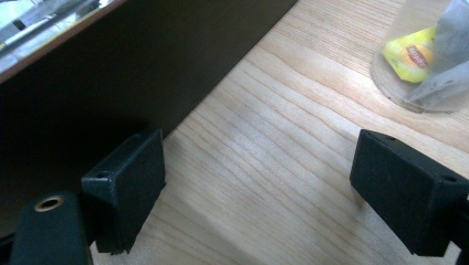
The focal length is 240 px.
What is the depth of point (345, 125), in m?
0.113
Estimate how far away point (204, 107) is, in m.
0.118
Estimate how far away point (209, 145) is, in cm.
10.8
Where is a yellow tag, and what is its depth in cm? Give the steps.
Position in the image: (407, 52)
Edge pixels: (407, 35), (423, 80)
Apparent size = sqrt((423 - 407)^2 + (80 - 35)^2) = 48 px
True size ≈ 2.0 cm
Distance = focal length * true size / apparent size = 240 * 2.0 / 48 = 10.0 cm
